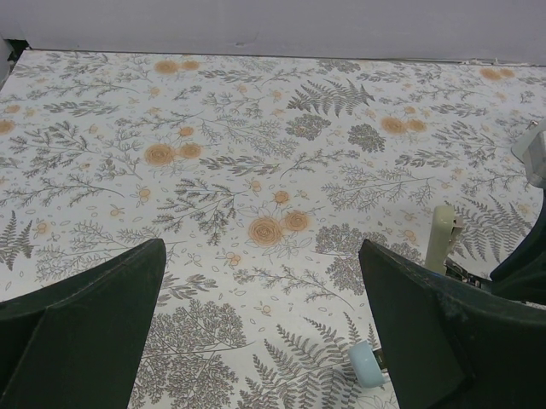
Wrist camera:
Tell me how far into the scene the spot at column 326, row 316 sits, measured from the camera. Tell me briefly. The range from the camera to the spot at column 326, row 316 is 34.5 cm.
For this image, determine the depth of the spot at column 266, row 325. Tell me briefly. The spot at column 266, row 325 appears at a camera distance of 33.4 cm.
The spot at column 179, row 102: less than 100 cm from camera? yes
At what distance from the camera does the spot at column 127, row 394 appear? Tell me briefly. From the lens, the spot at column 127, row 394 is about 11.1 cm away.
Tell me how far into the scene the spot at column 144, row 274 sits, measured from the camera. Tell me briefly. Looking through the camera, the spot at column 144, row 274 is about 12.5 cm away.
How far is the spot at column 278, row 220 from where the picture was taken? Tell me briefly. The range from the camera to the spot at column 278, row 220 is 40.7 cm.
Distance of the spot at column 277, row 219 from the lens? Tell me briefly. The spot at column 277, row 219 has a depth from the camera of 40.8 cm.
